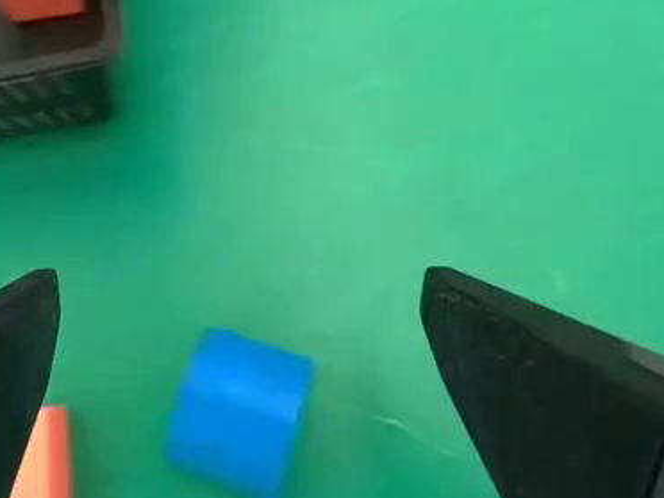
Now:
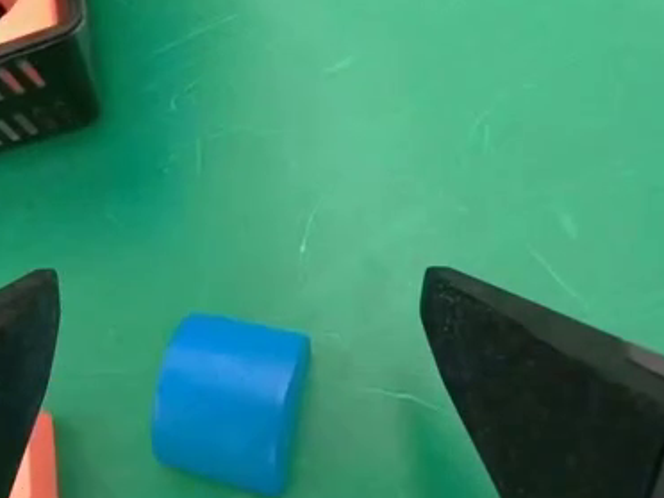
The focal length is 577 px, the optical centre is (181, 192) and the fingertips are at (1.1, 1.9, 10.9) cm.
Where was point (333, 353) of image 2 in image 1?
[335, 375]
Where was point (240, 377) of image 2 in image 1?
[252, 393]
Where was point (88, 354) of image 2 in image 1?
[96, 354]
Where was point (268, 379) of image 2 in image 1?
[279, 398]
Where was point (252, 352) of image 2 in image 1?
[265, 371]
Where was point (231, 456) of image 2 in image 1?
[239, 467]
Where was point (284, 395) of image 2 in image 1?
[295, 420]
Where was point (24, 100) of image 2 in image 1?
[46, 102]
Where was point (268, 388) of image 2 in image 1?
[279, 406]
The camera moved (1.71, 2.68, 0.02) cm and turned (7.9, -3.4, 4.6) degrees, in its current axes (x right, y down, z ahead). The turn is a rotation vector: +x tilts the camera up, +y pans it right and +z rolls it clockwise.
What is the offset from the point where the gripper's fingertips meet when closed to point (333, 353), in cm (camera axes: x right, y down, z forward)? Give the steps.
Match in image 1: (335, 375)
Lens distortion: small
Corrected for the turn = (335, 375) rotated by (-7.9, 3.4, -4.6) degrees = (401, 456)
Disparity in y = 456 - 353 = 103 px
Pixels from centre = 456 - 192 = 264 px
Depth = (focal length * move down - pixels from centre * move ahead) / disparity = (577 * 2.68 - 264 * 0.02) / 103 = (1546.36 - 5.28) / 103 = 1541.08 / 103 = 15.0 cm
Right of the camera = (x - centre x) * depth / focal length = (333 - 181) * 15.0 / 577 = 4.0 cm
Down from the camera = (y - centre y) * depth / focal length = (353 - 192) * 15.0 / 577 = 4.2 cm
Offset = (right, down, depth) - fingertips = (4.0, 4.2, 15.0) - (1.1, 1.9, 10.9) = (2.9, 2.3, 4.1) cm
Is that point where the fingertips would close? no
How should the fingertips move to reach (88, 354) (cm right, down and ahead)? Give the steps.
Match in image 1: (96, 354)
Lens distortion: small
Corrected for the turn = (96, 354) rotated by (-7.9, 3.4, -4.6) degrees = (144, 448)
Disparity in y = 448 - 354 = 94 px
Pixels from centre = 448 - 192 = 256 px
Depth = (focal length * move down - pixels from centre * move ahead) / disparity = (577 * 2.68 - 256 * 0.02) / 94 = (1546.36 - 5.12) / 94 = 1541.24 / 94 = 16.4 cm
Right of the camera = (x - centre x) * depth / focal length = (88 - 181) * 16.4 / 577 = -2.6 cm
Down from the camera = (y - centre y) * depth / focal length = (354 - 192) * 16.4 / 577 = 4.6 cm
Offset = (right, down, depth) - fingertips = (-2.6, 4.6, 16.4) - (1.1, 1.9, 10.9) = (-3.7, 2.7, 5.5) cm
Is that point where the fingertips would close? no
